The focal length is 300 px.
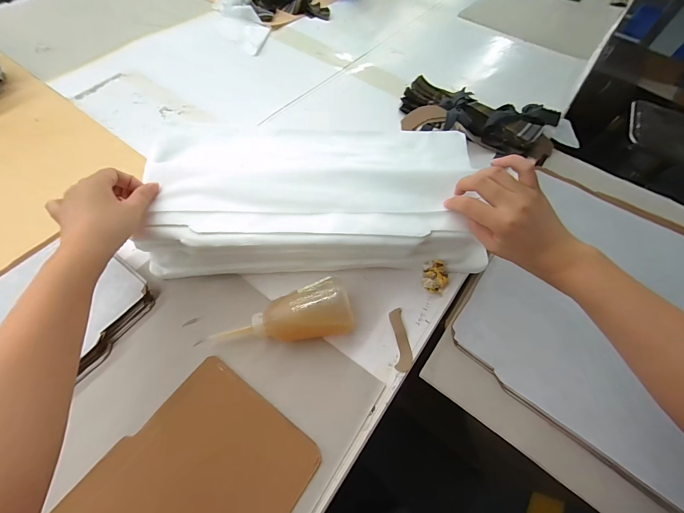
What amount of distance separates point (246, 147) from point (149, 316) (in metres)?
0.264

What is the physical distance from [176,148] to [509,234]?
43.5 centimetres

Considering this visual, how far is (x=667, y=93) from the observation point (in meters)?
1.443

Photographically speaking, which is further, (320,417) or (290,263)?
(290,263)

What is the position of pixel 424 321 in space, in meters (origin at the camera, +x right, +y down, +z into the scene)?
(0.109, 0.087, 0.395)

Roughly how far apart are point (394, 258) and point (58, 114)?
0.674 metres

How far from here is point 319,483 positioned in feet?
1.007

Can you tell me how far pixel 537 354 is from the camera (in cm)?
40.6

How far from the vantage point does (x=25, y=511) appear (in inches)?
7.62

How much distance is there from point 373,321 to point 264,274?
0.542 ft

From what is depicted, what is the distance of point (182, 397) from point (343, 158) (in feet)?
1.212

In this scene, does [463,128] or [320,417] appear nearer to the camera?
[320,417]

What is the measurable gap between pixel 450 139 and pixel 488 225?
162mm

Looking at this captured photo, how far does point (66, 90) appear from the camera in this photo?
1.930ft

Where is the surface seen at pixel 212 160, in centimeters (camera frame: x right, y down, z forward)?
(-18.0, -13.4, 41.3)

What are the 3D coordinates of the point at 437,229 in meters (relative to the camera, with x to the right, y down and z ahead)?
(0.116, -0.033, 0.362)

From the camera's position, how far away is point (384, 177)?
409 mm

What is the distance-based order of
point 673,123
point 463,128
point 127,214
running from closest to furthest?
point 127,214 → point 463,128 → point 673,123

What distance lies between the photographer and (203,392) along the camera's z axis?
0.354 m

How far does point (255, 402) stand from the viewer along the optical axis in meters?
0.349

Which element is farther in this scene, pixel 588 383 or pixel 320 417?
pixel 588 383

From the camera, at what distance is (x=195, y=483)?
0.317m

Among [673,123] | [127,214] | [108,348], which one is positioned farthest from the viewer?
[673,123]
